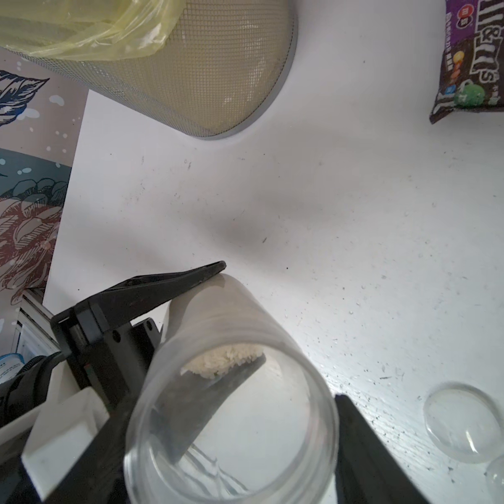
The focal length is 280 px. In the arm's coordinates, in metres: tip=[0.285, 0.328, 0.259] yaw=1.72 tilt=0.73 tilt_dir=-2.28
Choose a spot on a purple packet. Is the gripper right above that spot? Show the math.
Purple packet: pixel (480, 22)
Where the gripper would land: (351, 313)
Gap right in the picture ≈ 0.112 m
Gap up in the picture ≈ 0.244 m
Picture right, in the arm's axes = (cos(yaw), sin(yaw)) = (cos(1.72), sin(1.72)) = (-0.149, 0.989)
Picture up, in the arm's axes = (-sin(yaw), cos(yaw)) = (-0.989, -0.149)
Move = gap right · picture right + gap up · picture up = 0.112 · (-0.149, 0.989) + 0.244 · (-0.989, -0.149) = (-0.258, 0.074) m
New position = tip + move = (0.285, 0.328) + (-0.258, 0.074) = (0.027, 0.402) m
Length of the move = √((-0.258)² + 0.074²) = 0.268 m
Lined up (within 0.02 m)? 0.268 ≥ 0.02, so no
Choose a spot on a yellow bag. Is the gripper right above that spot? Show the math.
Yellow bag: pixel (82, 30)
Where the gripper would land: (351, 313)
Gap right in the picture ≈ -0.120 m
Gap up in the picture ≈ 0.182 m
Picture right, in the arm's axes = (cos(yaw), sin(yaw)) = (cos(1.72), sin(1.72)) = (-0.149, 0.989)
Picture up, in the arm's axes = (-sin(yaw), cos(yaw)) = (-0.989, -0.149)
Move = gap right · picture right + gap up · picture up = -0.120 · (-0.149, 0.989) + 0.182 · (-0.989, -0.149) = (-0.162, -0.146) m
New position = tip + move = (0.285, 0.328) + (-0.162, -0.146) = (0.123, 0.182) m
Length of the move = √((-0.162)² + (-0.146)²) = 0.218 m
Lined up (within 0.02 m)? 0.218 ≥ 0.02, so no
